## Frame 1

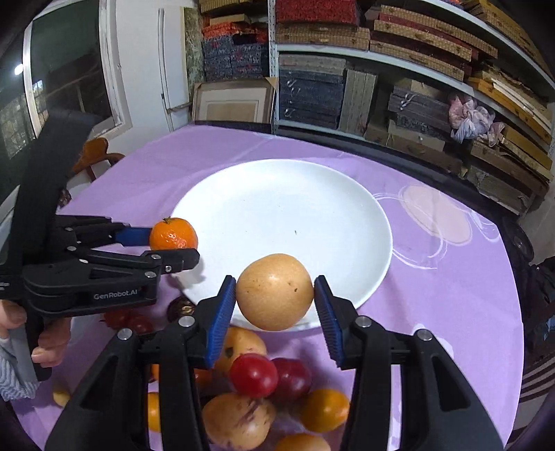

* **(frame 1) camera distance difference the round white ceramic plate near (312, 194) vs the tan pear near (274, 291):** 0.200 metres
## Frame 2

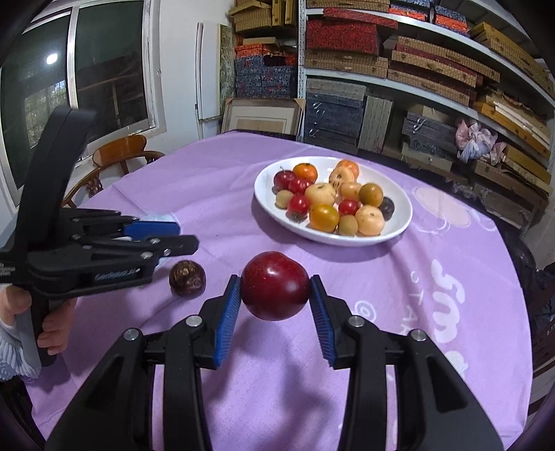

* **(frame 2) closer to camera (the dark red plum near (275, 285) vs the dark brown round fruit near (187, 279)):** the dark red plum
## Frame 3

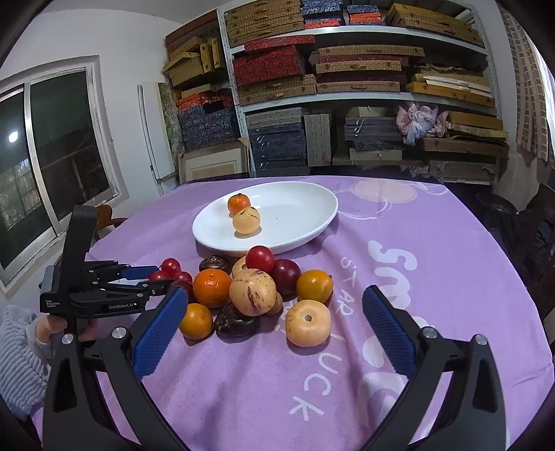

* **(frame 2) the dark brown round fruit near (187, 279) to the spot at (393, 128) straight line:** 1.458 metres
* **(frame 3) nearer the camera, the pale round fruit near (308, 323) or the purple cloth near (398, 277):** the pale round fruit
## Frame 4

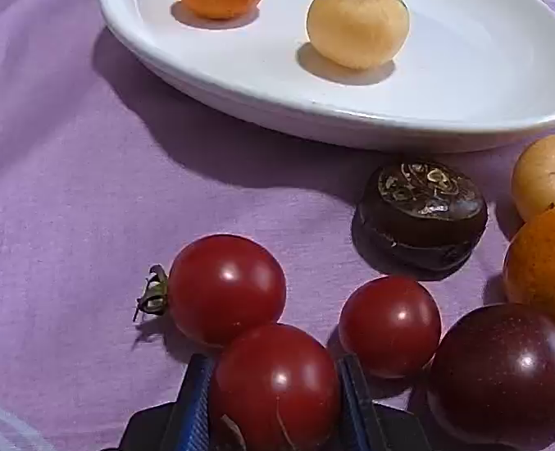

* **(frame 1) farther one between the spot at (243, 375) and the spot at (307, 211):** the spot at (307, 211)
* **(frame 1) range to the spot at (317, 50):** 0.844 metres
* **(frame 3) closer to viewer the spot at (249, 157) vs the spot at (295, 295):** the spot at (295, 295)
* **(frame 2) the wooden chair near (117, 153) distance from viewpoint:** 0.836 metres
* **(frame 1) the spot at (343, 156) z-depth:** 0.418 metres
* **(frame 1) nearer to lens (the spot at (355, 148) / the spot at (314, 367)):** the spot at (314, 367)
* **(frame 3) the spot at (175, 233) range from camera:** 0.419 metres
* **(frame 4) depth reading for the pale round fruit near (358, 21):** 0.201 metres
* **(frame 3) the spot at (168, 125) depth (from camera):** 1.473 metres
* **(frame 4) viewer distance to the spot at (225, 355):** 0.110 metres
